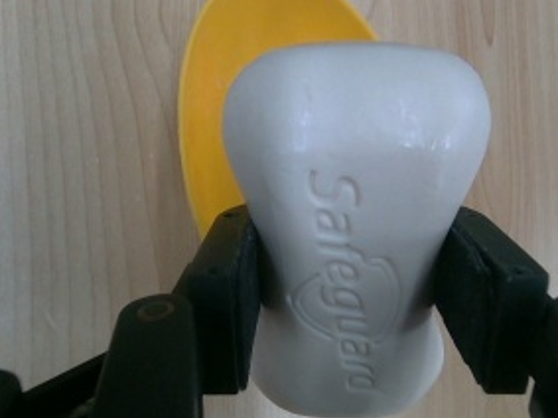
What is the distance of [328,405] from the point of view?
94mm

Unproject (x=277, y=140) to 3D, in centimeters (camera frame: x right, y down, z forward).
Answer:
(0.0, -1.2, 7.6)

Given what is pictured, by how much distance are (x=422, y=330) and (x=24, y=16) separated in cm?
18.9

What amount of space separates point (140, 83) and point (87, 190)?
0.160ft

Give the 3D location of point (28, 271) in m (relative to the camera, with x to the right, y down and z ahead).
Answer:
(-0.097, 0.024, 0.174)

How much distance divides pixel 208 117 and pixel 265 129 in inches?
4.28

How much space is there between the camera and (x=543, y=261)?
20.5 centimetres

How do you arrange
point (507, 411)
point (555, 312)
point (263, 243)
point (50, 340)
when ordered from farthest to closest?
point (507, 411) > point (50, 340) > point (263, 243) > point (555, 312)

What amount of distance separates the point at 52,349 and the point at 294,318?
0.129 meters

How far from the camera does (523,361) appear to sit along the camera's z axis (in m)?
0.070

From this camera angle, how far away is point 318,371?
0.092m

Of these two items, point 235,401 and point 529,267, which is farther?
point 235,401

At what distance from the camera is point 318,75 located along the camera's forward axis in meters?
0.076

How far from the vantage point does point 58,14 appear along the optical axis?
0.181 metres

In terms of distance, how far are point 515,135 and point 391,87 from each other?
16.7cm

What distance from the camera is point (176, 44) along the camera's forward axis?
18.6 centimetres

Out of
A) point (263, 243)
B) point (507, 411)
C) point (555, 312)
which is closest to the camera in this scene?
point (555, 312)

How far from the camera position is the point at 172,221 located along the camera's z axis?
0.182 m

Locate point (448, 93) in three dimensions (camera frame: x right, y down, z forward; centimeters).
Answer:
(3.0, -2.0, 7.3)

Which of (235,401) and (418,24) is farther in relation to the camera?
(418,24)

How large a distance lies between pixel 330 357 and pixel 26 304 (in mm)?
137

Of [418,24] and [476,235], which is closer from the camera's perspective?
[476,235]

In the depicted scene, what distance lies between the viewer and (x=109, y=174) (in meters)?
0.180
